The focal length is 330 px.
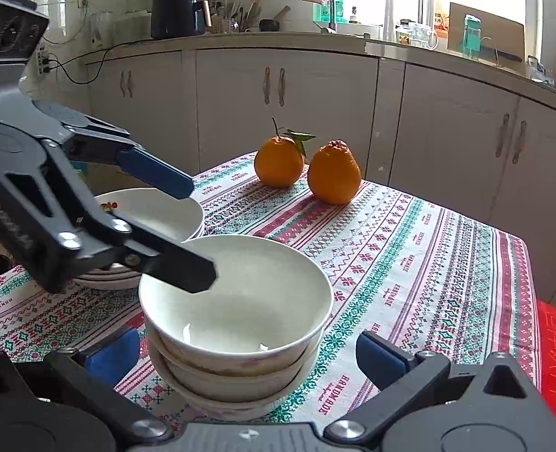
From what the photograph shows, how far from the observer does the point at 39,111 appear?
0.147 m

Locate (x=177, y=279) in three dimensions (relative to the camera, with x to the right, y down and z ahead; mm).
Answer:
(-42, 22, 135)

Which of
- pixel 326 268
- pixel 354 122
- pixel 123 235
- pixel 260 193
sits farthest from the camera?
pixel 354 122

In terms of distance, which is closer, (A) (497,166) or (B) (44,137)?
(B) (44,137)

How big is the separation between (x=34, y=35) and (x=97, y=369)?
7.13 inches

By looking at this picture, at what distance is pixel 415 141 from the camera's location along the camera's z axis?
3.338ft

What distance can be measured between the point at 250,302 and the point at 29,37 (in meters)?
0.225

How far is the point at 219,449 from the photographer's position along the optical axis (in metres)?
0.047

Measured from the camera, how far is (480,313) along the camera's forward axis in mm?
314

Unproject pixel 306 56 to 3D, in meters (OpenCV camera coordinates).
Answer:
(0.107, -0.587, 1.060)

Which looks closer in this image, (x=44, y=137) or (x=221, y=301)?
(x=44, y=137)

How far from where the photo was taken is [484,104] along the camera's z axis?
2.781ft

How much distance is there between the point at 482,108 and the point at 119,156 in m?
1.041

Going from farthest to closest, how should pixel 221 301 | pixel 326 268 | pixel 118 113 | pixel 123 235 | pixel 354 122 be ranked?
pixel 118 113 > pixel 354 122 > pixel 326 268 > pixel 221 301 > pixel 123 235

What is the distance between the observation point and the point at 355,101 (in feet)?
3.475

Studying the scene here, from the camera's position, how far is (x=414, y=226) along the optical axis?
1.549 ft

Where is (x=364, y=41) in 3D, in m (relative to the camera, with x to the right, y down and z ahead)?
(0.282, -0.584, 0.928)

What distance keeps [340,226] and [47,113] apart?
0.372 meters

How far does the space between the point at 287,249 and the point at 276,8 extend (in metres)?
1.667

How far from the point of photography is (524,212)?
35.46 inches

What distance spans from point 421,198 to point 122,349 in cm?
113.0

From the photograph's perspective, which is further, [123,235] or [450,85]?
[450,85]

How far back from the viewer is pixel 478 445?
42 mm
